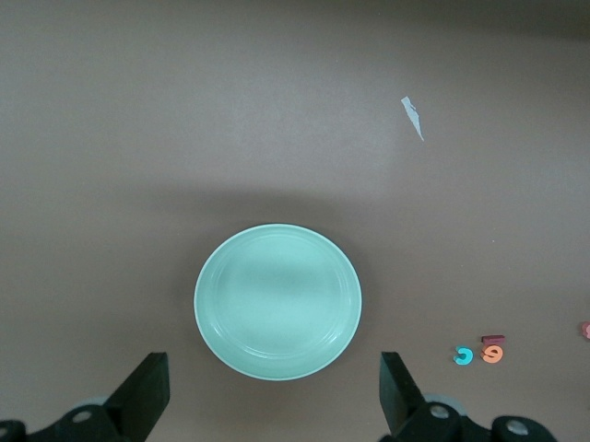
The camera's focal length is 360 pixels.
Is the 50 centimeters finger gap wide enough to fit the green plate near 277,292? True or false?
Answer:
true
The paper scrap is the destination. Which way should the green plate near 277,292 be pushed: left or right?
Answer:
right
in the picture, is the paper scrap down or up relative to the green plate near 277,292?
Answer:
up
